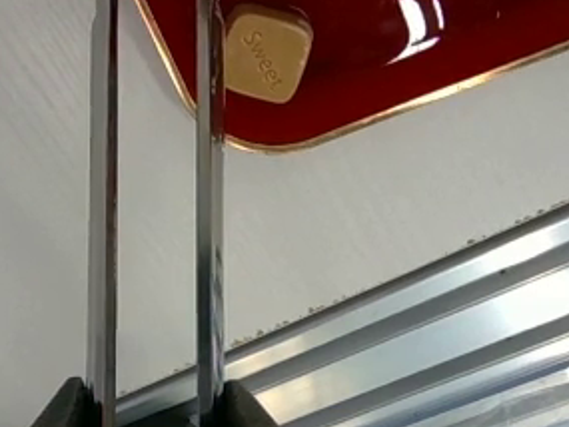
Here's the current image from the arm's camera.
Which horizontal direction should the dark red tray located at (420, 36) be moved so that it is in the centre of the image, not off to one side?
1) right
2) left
2)
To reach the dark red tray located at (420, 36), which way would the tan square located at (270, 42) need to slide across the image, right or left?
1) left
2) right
2)
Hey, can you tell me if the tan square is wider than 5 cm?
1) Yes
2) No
2)
